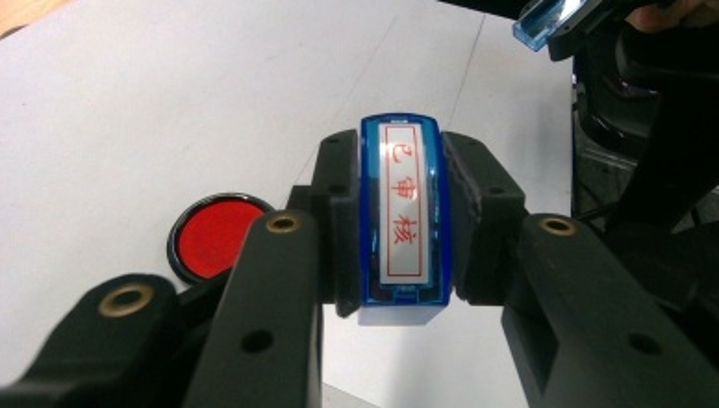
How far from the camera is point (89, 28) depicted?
0.379 metres

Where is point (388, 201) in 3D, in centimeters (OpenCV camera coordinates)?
(0.7, -0.1, 9.9)

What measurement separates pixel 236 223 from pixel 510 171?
212 millimetres

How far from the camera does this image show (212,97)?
33.8cm

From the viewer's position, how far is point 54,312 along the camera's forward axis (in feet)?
0.730

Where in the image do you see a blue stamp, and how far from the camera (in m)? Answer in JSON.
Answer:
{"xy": [401, 208], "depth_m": 0.099}

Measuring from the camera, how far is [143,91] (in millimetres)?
334

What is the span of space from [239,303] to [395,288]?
4.6 centimetres

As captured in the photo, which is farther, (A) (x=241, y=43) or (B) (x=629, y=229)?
(A) (x=241, y=43)

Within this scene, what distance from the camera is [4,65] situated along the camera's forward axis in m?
0.337

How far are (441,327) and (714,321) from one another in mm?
186

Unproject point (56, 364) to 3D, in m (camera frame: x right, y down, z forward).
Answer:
(-0.038, 0.020, 0.051)

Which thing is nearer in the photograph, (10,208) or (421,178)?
(421,178)

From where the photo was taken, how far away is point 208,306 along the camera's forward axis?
7.6 cm

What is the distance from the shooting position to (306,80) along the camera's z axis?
1.189 feet

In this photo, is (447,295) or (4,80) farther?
(4,80)

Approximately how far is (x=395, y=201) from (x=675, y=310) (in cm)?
5.9

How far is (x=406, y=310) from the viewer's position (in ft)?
0.334
